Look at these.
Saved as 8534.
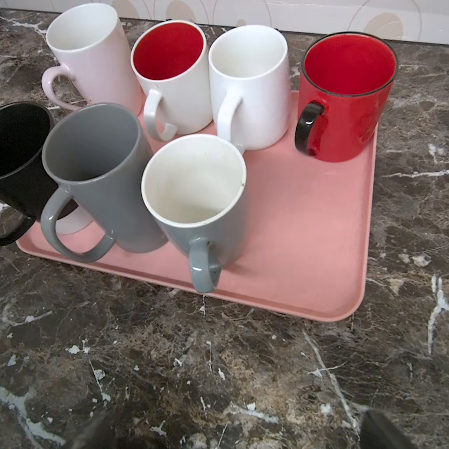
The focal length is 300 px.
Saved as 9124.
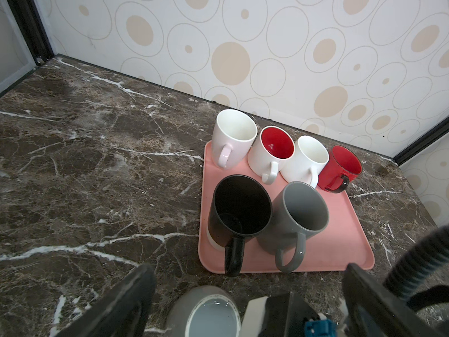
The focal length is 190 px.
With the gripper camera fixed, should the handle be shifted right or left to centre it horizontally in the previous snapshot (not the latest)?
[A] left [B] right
B
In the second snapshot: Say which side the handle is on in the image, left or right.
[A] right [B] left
A
